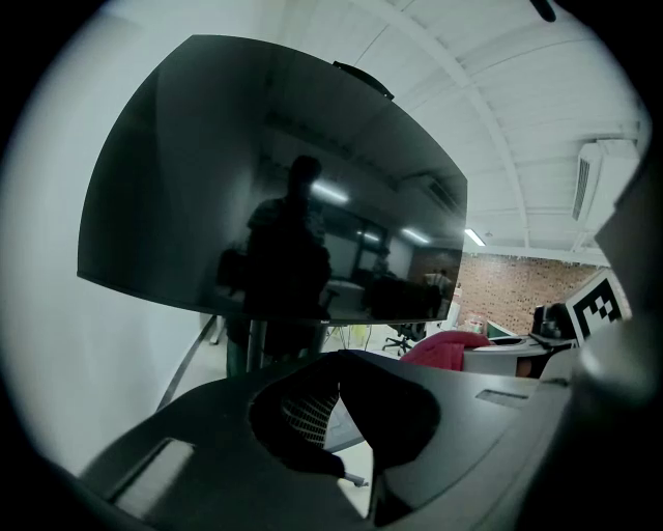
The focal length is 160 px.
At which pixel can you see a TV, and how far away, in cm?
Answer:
268,207, 27.6 cm
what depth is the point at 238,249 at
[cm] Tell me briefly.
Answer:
The point at 238,249 lies at roughly 26.1 cm from the camera.
